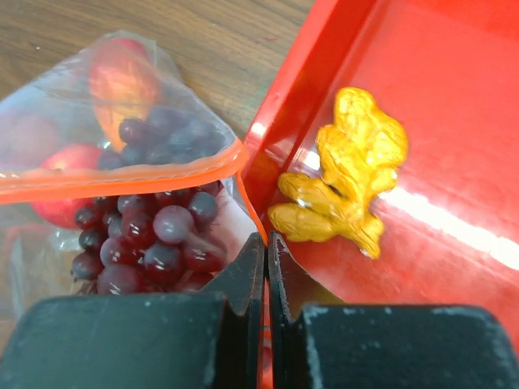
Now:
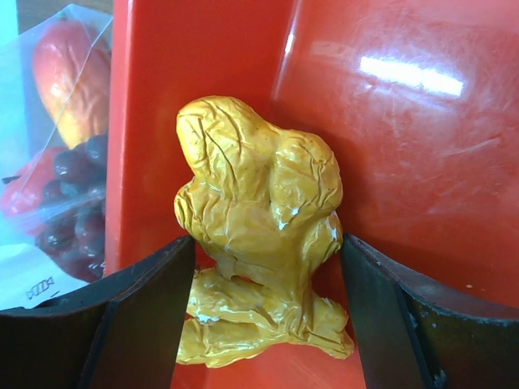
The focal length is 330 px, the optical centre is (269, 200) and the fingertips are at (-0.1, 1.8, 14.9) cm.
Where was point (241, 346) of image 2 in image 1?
[318, 226]
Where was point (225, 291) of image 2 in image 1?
[321, 191]
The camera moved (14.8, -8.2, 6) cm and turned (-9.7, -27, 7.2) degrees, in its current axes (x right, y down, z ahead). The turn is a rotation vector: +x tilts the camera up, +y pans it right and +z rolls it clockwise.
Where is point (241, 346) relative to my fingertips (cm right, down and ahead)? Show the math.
Match in image 1: (318, 226)
Lens distortion: small
Corrected for the turn = (318, 226) rotated by (9.7, 27, -7.2) degrees = (504, 149)
Disparity in x = 504 - 241 = 263 px
Pixels from centre = 504 - 269 = 235 px
Depth = (focal length * move right - pixels from centre * move ahead) / disparity = (330 * 14.8 - 235 * 6) / 263 = (4884 - 1410) / 263 = 3474 / 263 = 13.2 cm
Right of the camera = (x - centre x) * depth / focal length = (241 - 269) * 13.2 / 330 = -1.1 cm
Down from the camera = (y - centre y) * depth / focal length = (346 - 200) * 13.2 / 330 = 5.8 cm
Offset = (right, down, depth) - fingertips = (-1.1, 5.8, 13.2) - (-0.1, 1.8, 14.9) = (-1.0, 4.0, -1.7) cm
Between the fingers? maybe
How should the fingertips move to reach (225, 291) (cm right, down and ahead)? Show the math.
Match in image 1: (321, 191)
Lens distortion: small
Corrected for the turn = (321, 191) rotated by (9.7, 27, -7.2) degrees = (506, 105)
Disparity in x = 506 - 225 = 281 px
Pixels from centre = 506 - 269 = 237 px
Depth = (focal length * move right - pixels from centre * move ahead) / disparity = (330 * 14.8 - 237 * 6) / 281 = (4884 - 1422) / 281 = 3462 / 281 = 12.3 cm
Right of the camera = (x - centre x) * depth / focal length = (225 - 269) * 12.3 / 330 = -1.6 cm
Down from the camera = (y - centre y) * depth / focal length = (291 - 200) * 12.3 / 330 = 3.4 cm
Offset = (right, down, depth) - fingertips = (-1.6, 3.4, 12.3) - (-0.1, 1.8, 14.9) = (-1.5, 1.6, -2.6) cm
Between the fingers? maybe
